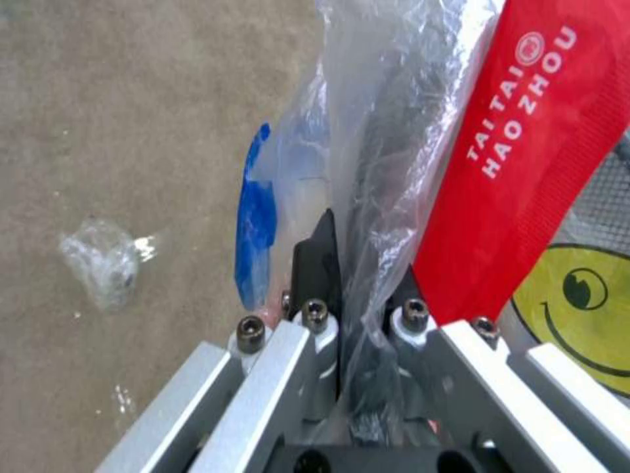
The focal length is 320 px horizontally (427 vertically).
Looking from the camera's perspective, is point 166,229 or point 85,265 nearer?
point 85,265

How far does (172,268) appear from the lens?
530 millimetres

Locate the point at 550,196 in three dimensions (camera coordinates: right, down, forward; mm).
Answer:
(93, -12, 125)

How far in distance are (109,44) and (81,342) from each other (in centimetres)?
44.9

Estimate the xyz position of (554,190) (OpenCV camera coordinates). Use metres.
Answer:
(0.094, -0.013, 0.124)

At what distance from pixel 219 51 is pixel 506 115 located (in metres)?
0.766

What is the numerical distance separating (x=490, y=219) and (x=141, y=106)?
0.650 m

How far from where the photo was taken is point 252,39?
0.837m

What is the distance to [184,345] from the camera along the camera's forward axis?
49.6cm

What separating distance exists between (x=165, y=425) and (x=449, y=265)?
128mm

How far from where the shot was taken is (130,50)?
0.648 m

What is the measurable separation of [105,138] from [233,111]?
0.260 meters

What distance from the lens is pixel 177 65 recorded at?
0.691 m

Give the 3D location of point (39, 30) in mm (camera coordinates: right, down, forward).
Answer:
(-495, -277, 571)

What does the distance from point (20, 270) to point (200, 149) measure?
0.319 metres

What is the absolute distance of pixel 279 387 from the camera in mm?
72

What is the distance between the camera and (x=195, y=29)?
753 mm

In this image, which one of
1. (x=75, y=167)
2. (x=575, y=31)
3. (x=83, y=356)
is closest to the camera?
(x=575, y=31)

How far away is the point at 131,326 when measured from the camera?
18.50 inches

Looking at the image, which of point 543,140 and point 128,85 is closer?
point 543,140

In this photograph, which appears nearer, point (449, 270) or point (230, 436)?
point (230, 436)

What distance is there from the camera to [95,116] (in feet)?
1.840

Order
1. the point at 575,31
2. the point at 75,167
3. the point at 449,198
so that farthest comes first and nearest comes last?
the point at 75,167
the point at 449,198
the point at 575,31
